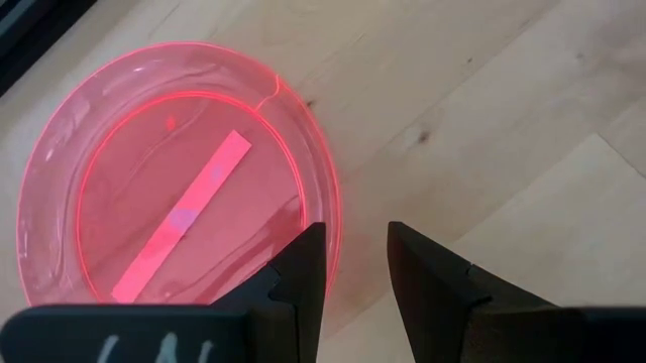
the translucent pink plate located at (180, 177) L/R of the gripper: left
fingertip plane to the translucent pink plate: 4.1 cm
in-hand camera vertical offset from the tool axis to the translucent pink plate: 0.9 cm up
